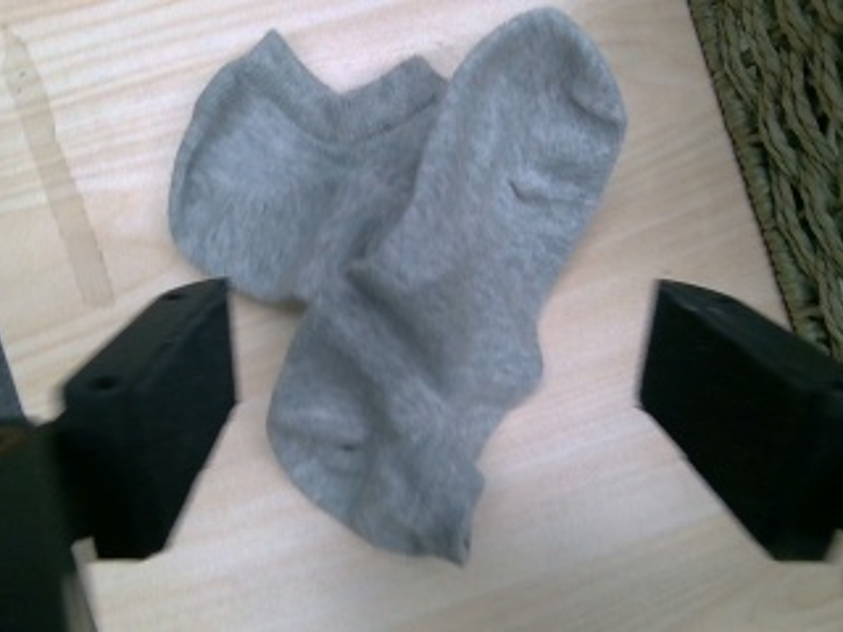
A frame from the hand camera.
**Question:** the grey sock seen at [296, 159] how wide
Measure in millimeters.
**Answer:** Roughly 70 millimeters

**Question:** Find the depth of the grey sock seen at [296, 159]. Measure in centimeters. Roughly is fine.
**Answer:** Roughly 18 centimeters

